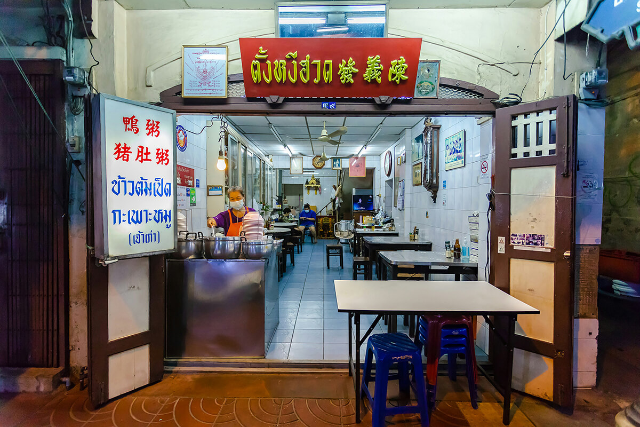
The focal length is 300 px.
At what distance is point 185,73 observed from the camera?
9.13 feet

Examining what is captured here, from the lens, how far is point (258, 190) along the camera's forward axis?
9.20 metres

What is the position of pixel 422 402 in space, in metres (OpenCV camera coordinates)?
(0.74, 1.36, 2.18)

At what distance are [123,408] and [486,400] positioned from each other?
3000 mm

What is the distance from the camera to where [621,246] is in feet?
18.2

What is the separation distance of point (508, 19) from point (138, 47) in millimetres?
3467

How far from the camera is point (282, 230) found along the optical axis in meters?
6.46

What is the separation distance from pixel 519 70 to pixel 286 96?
7.12ft

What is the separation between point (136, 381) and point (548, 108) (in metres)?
4.17

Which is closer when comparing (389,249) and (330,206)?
(389,249)

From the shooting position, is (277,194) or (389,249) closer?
(389,249)

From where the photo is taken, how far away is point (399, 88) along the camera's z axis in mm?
2744

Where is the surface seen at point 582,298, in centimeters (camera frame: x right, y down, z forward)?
(231, 74, 267)

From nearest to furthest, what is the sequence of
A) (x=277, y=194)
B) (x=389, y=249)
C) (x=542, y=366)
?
(x=542, y=366) < (x=389, y=249) < (x=277, y=194)

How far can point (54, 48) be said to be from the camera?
2678 mm

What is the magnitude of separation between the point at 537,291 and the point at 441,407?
1256mm

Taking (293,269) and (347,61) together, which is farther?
(293,269)

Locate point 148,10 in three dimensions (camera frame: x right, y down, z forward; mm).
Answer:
(-1621, -1907, 2855)

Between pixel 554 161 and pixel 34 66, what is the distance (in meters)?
4.49

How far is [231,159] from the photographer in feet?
20.4

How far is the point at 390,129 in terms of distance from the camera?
681cm

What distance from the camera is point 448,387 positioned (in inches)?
108

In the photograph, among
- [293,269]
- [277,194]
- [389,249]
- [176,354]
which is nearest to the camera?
[176,354]
